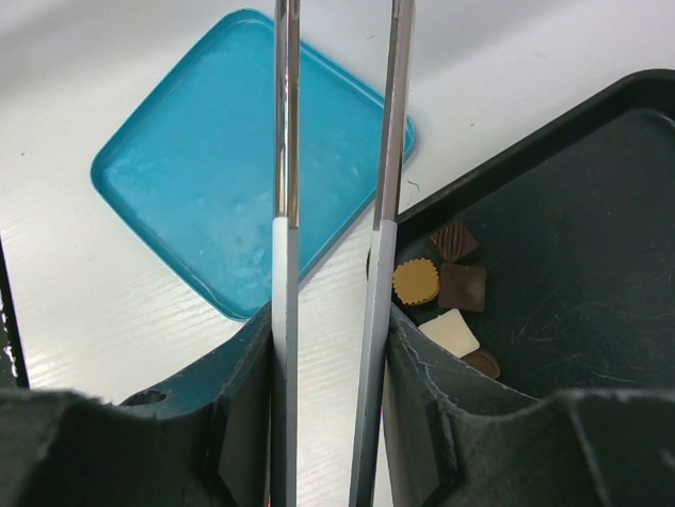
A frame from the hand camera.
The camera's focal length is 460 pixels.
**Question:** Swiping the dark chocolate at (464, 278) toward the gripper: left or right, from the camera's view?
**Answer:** Left.

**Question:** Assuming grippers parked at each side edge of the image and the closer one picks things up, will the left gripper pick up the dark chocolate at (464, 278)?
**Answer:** No.

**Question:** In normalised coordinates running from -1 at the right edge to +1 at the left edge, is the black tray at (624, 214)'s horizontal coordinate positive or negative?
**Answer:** Negative.

